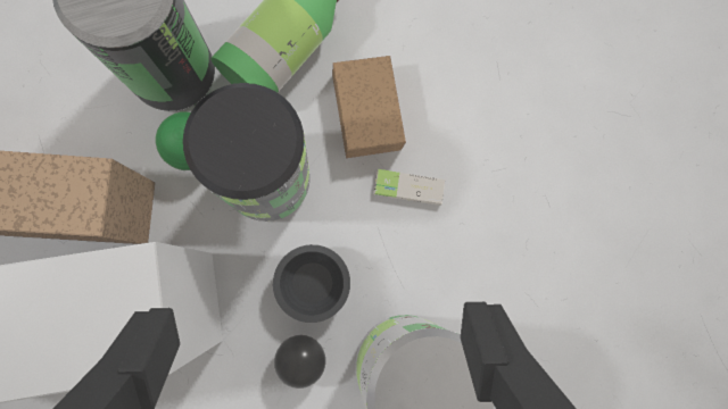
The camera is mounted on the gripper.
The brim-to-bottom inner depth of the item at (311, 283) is 2.1 centimeters.
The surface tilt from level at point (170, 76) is 90°.
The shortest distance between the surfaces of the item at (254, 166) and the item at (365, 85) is 3.0 centimeters.
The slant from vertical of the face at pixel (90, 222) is 90°.
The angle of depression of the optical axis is 81°.
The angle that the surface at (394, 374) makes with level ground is 0°.
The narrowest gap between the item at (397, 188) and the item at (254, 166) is 5.0 centimeters.
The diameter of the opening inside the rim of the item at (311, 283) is 4.5 centimeters.
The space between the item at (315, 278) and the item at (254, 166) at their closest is 2.6 centimeters.
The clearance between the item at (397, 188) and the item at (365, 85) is 1.3 centimeters.
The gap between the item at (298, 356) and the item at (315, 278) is 1.0 centimeters.
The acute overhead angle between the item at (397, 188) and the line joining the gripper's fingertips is 9°.
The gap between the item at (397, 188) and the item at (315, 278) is 5.6 centimeters.
